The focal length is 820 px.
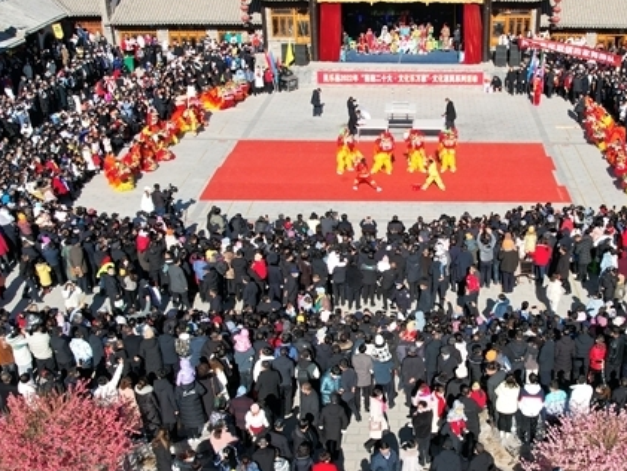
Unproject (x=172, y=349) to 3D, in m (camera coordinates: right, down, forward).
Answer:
(-2.15, 1.76, 13.11)

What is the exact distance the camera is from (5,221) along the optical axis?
17.9 metres

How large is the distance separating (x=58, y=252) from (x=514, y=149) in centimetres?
1479

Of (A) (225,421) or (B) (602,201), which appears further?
(B) (602,201)

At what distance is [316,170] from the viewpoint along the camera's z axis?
24640mm

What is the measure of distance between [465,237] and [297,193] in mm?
8001

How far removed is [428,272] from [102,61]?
2351cm

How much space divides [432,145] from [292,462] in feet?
57.2

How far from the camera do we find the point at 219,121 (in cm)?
2995

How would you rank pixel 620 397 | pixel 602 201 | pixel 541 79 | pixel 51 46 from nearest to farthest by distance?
pixel 620 397 < pixel 602 201 < pixel 541 79 < pixel 51 46

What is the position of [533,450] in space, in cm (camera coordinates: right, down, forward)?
(286, 281, 1042)

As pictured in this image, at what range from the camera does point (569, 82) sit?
30852 mm

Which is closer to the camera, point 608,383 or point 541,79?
point 608,383

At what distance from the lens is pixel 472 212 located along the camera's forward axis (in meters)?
21.1

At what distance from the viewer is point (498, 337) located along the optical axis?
39.9ft

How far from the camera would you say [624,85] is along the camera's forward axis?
27486 millimetres

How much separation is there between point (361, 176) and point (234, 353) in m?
10.6

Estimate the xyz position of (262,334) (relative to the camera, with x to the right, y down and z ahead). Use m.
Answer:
(-0.75, 1.52, 12.85)

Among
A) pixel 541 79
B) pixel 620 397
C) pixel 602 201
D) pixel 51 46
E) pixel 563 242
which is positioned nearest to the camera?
pixel 620 397

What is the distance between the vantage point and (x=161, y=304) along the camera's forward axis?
1680cm

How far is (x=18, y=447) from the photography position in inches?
397

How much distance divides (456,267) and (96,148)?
12773 mm

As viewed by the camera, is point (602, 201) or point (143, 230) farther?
point (602, 201)
